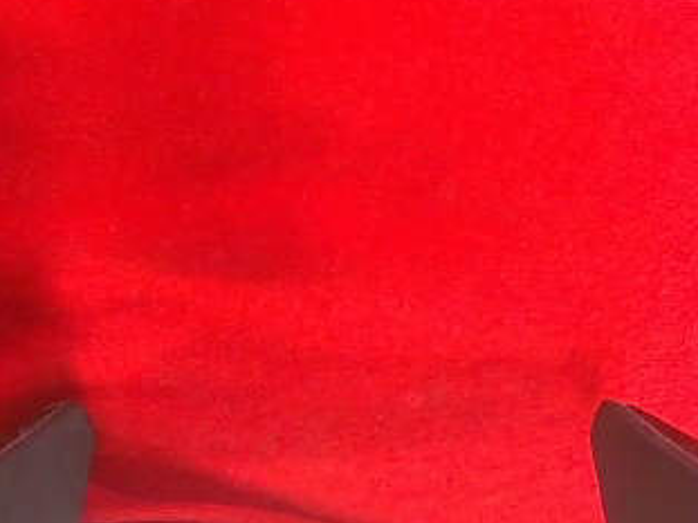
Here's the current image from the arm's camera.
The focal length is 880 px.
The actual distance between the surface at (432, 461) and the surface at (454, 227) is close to 0.04 m.
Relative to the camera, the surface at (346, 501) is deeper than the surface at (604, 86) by 0.02 m.
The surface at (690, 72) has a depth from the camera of 0.14 m.
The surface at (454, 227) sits 0.14 m from the camera.
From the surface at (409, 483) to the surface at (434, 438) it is 0.01 m.
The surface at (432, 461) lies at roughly 0.16 m from the camera.
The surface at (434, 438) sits 0.16 m from the camera.
